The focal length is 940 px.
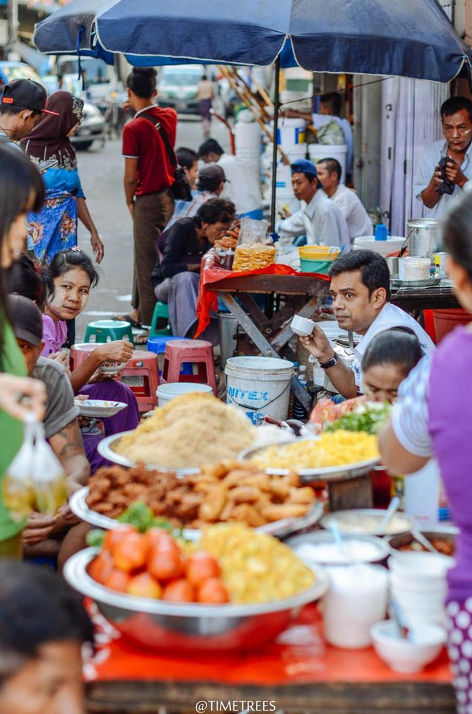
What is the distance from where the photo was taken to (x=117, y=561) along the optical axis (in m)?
2.27

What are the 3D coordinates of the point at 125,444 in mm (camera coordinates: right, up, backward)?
(-364, -289, -3092)

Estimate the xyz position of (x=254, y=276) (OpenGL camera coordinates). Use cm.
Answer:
(12, 55, -641)

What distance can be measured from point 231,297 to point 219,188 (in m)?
2.87

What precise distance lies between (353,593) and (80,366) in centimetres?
267

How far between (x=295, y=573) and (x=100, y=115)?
25.6 metres

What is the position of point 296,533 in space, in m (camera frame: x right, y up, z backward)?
(0.18, -0.52, -2.76)

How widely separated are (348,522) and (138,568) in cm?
72

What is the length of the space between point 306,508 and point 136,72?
6961mm

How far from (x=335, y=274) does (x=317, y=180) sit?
3692 mm

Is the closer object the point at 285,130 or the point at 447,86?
the point at 447,86

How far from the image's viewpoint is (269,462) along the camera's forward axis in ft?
9.53

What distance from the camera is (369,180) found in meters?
12.8

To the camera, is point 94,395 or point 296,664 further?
point 94,395

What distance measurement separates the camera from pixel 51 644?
1.98 meters

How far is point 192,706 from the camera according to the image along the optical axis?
219 cm

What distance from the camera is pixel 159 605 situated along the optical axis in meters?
2.12

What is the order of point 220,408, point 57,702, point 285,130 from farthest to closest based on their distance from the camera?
1. point 285,130
2. point 220,408
3. point 57,702

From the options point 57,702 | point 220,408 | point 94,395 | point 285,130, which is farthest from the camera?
point 285,130

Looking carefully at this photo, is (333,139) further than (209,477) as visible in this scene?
Yes

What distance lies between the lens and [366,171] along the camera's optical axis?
12766mm

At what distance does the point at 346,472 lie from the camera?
109 inches

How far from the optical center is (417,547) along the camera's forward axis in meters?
2.61
